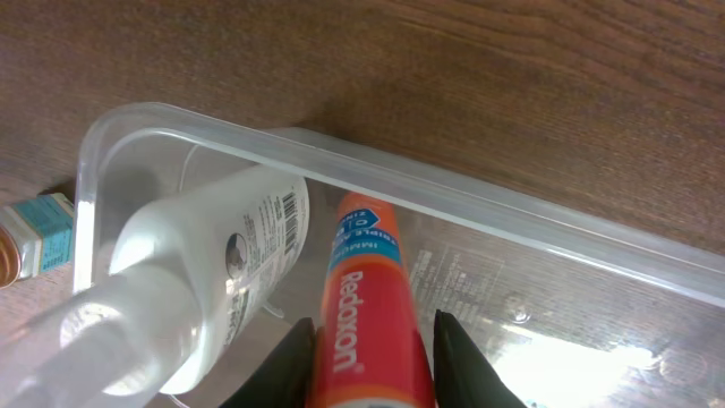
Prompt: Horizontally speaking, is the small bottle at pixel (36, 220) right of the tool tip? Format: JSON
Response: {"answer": false}

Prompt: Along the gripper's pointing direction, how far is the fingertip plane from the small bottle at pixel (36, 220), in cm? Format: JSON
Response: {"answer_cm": 9.7}

